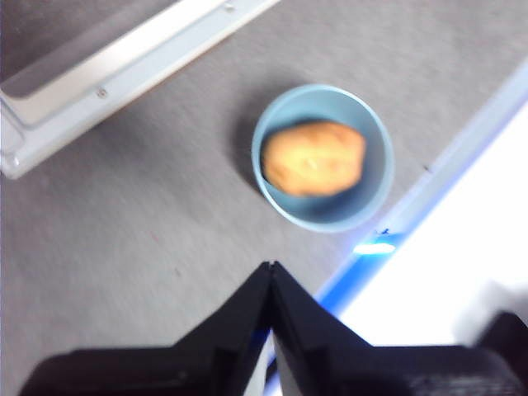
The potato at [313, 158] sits 30 centimetres from the camera.
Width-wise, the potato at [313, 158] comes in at 6 centimetres.
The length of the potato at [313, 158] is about 9 centimetres.
